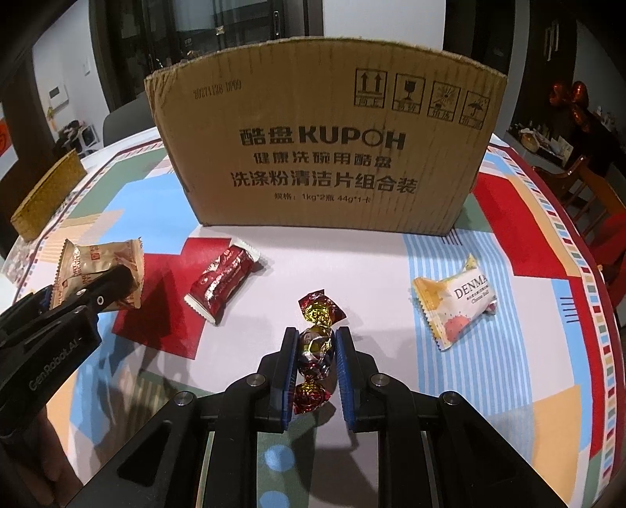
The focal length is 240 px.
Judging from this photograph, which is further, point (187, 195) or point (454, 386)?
point (187, 195)

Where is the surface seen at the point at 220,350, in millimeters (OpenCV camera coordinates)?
(-63, 53, 143)

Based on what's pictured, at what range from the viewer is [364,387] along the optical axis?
7.4cm

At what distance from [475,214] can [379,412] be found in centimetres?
23.5

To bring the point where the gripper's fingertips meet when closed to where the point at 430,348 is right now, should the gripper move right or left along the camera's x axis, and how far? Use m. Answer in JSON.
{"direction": "right", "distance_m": 0.072}

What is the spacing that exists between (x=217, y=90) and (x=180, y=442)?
16.3 cm

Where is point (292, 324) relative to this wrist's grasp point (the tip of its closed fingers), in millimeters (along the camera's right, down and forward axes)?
(-17, -1, 23)

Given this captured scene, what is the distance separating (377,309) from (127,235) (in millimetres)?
274

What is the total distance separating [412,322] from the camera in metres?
0.15

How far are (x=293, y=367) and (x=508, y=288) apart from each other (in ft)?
0.62

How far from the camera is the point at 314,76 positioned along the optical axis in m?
0.10

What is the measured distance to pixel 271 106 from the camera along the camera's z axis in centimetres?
11.4

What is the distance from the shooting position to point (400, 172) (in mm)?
145

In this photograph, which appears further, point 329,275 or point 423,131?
point 329,275

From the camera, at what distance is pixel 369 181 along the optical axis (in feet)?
0.51

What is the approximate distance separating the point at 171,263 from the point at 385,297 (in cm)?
17.8

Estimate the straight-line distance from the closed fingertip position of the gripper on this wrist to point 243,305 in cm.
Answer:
6.2

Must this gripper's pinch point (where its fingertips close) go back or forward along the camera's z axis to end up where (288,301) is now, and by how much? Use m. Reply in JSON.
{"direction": "forward", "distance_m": 0.034}

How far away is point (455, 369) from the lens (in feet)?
0.42

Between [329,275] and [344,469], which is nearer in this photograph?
[344,469]

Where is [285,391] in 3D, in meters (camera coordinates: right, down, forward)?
(-0.010, 0.039, 0.070)

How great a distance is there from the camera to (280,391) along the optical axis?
7.0 cm

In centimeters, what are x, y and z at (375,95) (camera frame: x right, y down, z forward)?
(3.2, -9.4, 10.3)

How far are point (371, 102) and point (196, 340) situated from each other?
0.18 meters

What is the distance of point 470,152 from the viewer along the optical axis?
12.0 cm

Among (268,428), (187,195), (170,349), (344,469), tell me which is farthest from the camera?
(187,195)

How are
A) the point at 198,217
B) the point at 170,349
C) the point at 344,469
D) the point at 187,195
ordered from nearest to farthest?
the point at 344,469 → the point at 170,349 → the point at 187,195 → the point at 198,217
